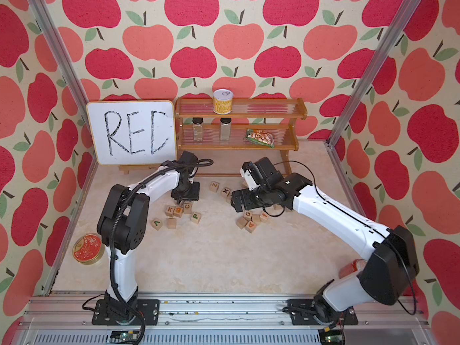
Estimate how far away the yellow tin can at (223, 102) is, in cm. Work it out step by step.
True size: about 9.9 cm
Opposite edges: (223, 88), (223, 115)
Size in pixels = 115 - 88 = 27 px
Focal length: about 240 px
Distance from the camera = focal length * true size / size in pixels = 240 * 9.9 / 27 = 88.0 cm
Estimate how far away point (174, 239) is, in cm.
91.2
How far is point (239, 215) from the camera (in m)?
0.967
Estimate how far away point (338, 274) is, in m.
0.823
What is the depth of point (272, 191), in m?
0.605
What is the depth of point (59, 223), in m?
0.907
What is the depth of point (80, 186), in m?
1.088
